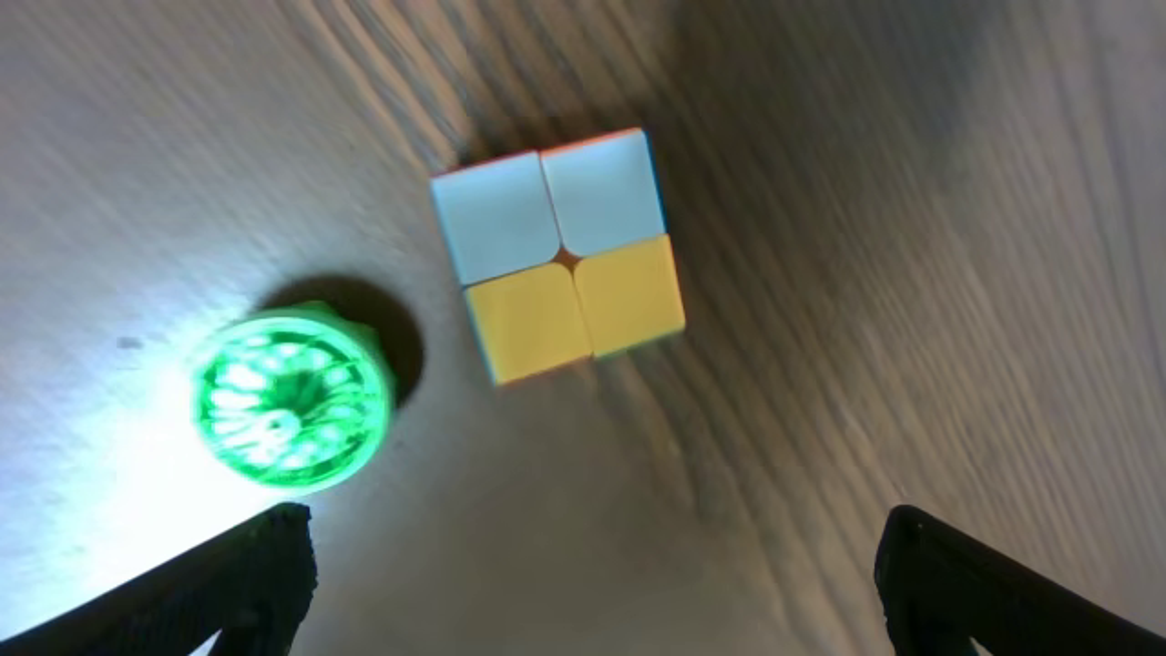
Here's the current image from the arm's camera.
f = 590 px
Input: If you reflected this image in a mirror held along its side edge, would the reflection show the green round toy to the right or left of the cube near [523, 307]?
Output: Right
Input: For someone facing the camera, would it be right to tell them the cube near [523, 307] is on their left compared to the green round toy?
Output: Yes
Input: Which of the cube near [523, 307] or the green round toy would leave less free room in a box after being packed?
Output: The green round toy
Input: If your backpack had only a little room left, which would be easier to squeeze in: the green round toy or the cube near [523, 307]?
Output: The cube
